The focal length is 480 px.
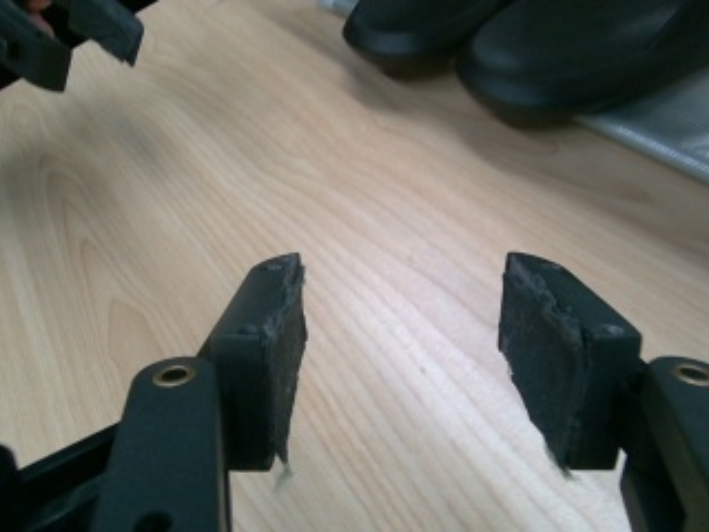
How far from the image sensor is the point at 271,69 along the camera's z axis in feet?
1.150

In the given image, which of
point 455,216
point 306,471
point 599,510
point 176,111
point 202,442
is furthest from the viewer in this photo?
point 176,111

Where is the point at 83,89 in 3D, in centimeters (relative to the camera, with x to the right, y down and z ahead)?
(-22.6, -14.7, 40.3)

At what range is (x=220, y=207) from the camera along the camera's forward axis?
27.9cm

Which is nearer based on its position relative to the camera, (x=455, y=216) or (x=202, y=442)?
(x=202, y=442)

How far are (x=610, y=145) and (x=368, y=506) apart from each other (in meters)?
0.200

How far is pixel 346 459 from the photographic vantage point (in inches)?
7.13

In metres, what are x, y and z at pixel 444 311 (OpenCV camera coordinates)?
(0.039, 0.019, 0.206)

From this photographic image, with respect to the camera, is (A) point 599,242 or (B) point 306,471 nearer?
(B) point 306,471

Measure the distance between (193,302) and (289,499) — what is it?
0.110m

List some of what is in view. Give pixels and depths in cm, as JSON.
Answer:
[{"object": "black shoes", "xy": [561, 43], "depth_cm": 22.9}]

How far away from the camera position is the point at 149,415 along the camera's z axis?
0.061m

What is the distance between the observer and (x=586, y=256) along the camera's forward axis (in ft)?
0.670

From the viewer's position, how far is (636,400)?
0.069m

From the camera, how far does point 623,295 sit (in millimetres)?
190

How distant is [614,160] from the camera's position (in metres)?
0.229

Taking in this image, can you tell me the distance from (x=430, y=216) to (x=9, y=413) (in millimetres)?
224

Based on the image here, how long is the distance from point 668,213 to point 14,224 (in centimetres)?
37.8
